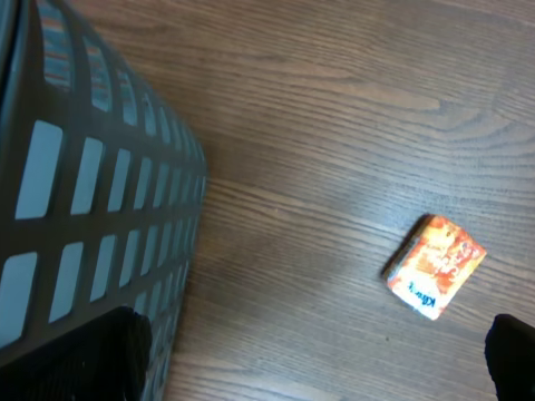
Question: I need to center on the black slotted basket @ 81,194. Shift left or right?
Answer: left

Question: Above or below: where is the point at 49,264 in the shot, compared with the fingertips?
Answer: above

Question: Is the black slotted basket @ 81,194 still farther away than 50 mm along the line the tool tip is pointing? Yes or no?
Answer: no

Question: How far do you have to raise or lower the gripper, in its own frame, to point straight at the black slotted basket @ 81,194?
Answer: 22 mm up

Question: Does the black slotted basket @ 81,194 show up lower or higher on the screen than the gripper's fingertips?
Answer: higher

